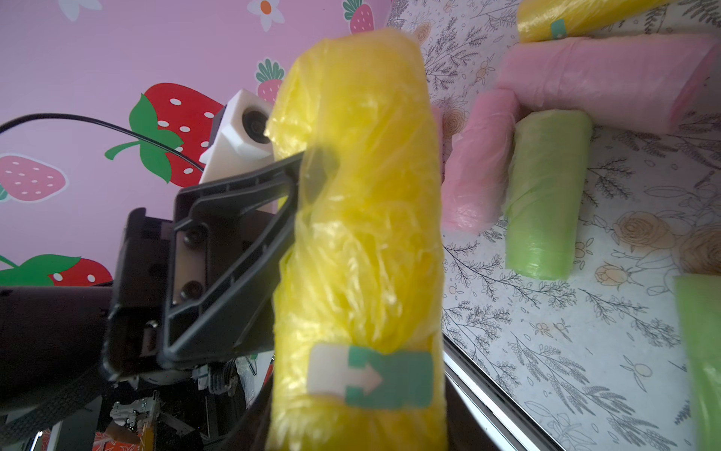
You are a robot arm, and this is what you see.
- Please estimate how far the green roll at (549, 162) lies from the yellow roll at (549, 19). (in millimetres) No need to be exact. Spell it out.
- One hundred thirty-two millimetres
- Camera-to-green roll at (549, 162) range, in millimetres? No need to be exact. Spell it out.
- Two hundred sixteen millimetres
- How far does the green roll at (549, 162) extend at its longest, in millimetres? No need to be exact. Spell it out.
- One hundred thirty-seven millimetres
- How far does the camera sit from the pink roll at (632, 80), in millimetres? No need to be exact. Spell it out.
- One hundred eighty-five millimetres
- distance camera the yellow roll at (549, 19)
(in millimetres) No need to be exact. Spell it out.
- Two hundred thirty-seven millimetres
